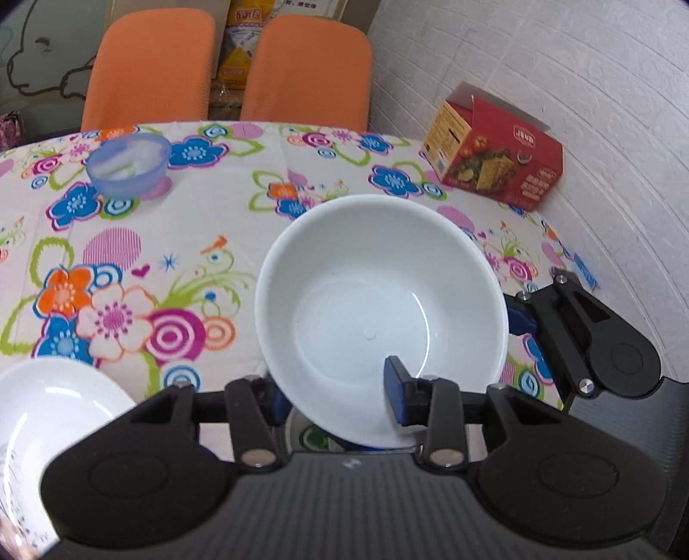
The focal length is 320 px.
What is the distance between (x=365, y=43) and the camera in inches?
30.20

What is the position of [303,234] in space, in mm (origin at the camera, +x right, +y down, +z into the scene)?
(-21, -21, 129)

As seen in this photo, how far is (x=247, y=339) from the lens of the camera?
0.778 ft

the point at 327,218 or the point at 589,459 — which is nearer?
the point at 589,459

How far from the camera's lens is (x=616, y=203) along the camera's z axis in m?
0.417

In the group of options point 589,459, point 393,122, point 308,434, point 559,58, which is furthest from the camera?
point 393,122

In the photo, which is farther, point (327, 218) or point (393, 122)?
point (393, 122)

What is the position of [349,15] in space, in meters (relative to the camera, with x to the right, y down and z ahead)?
(-0.024, -1.139, 0.993)

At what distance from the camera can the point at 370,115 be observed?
112.5 cm

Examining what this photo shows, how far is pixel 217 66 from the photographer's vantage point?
0.881 m

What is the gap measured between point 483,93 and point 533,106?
0.202 metres

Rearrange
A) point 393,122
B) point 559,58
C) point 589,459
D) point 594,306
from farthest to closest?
1. point 393,122
2. point 559,58
3. point 594,306
4. point 589,459

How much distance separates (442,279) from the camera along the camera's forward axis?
0.157 meters

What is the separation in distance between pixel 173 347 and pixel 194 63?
0.766 metres

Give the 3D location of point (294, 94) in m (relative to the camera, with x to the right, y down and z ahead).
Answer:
(-0.172, -0.543, 0.784)

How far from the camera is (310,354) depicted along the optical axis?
0.147 metres

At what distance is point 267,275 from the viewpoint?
0.120 meters

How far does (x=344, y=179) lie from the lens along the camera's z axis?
415 mm

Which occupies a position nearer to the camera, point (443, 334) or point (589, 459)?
point (589, 459)

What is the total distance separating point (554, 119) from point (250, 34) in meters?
1.039

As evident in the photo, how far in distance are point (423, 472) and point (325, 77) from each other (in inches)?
38.44

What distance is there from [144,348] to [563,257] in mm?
626

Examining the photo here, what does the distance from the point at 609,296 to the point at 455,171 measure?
36.7 cm
